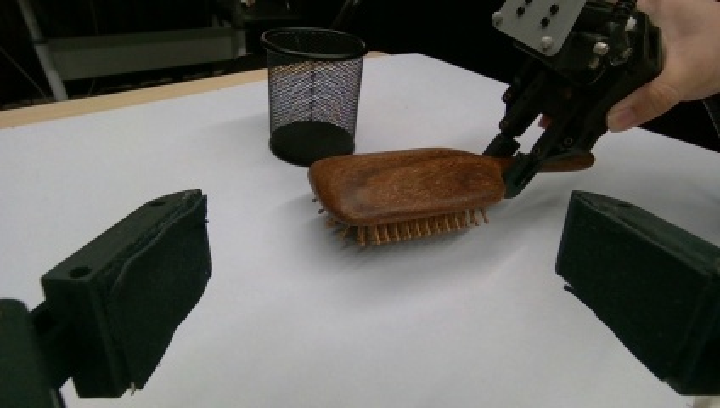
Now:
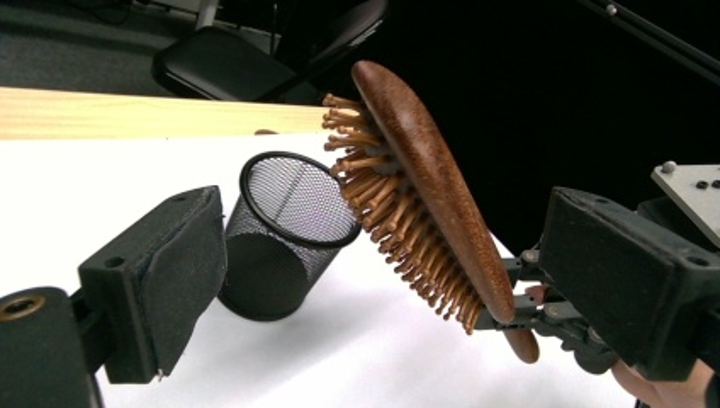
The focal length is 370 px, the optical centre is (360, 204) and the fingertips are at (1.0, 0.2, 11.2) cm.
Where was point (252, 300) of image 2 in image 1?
[306, 151]
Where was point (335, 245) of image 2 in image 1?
[355, 56]
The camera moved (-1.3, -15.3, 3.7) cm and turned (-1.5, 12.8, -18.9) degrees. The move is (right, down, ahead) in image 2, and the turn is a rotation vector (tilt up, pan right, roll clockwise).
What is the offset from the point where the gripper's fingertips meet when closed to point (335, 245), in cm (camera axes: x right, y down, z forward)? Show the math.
Match in image 1: (355, 56)
Lens distortion: small
With the camera's turn undone = (355, 56) rotated by (1.5, -12.8, 18.9) degrees = (324, 36)
Disparity in y = 36 - 245 = -209 px
Pixels from centre = 36 - 204 = -168 px
Depth = (focal length * move down - pixels from centre * move ahead) / disparity = (370 * (-15.3) - (-168) * 3.7) / (-209) = (-5661 - (-621.6)) / (-209) = -5039.4 / (-209) = 24.1 cm
Right of the camera = (x - centre x) * depth / focal length = (335 - 360) * 24.1 / 370 = -1.6 cm
Down from the camera = (y - centre y) * depth / focal length = (245 - 204) * 24.1 / 370 = 2.7 cm
From the fingertips = (right, down, depth) - fingertips = (-1.6, 2.7, 24.1) - (1.0, 0.2, 11.2) = (-2.6, 2.5, 12.9) cm
Between the fingers? no
